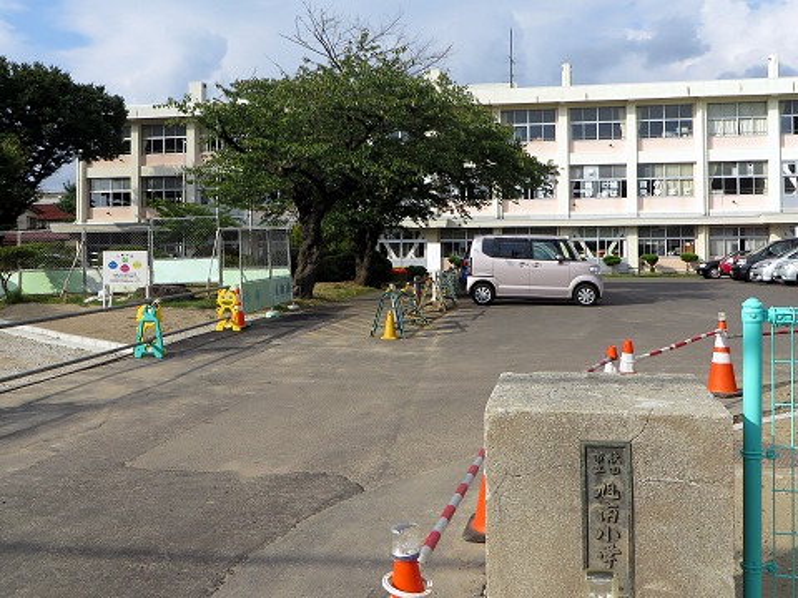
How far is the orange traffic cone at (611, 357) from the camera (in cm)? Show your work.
Endpoints: (613, 345), (609, 373)
Actual size ≈ 29.9 cm
Apparent size = sqrt((613 - 609)^2 + (373 - 345)^2) = 28 px
Focal length ≈ 870 px
Distance = focal length * actual size / apparent size = 870 * 29.9 / 28 = 929.0 cm
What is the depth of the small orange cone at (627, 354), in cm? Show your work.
Endpoints: (627, 338), (627, 374)
Actual size ≈ 38.1 cm
Apparent size = 374 - 338 = 36 px
Distance = focal length * actual size / apparent size = 870 * 38.1 / 36 = 920.8 cm
